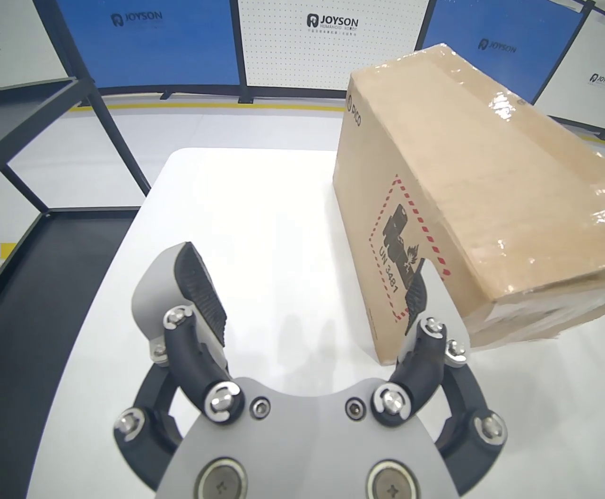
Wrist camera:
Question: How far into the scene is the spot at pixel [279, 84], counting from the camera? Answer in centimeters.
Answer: 202.2 centimeters

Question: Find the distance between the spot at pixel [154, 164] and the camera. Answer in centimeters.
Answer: 144.7 centimeters

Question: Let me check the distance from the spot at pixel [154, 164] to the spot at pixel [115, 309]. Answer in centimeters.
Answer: 157.8 centimeters

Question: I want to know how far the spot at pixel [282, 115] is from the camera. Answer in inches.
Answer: 77.5 inches

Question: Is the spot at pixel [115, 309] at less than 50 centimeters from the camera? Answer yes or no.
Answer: yes

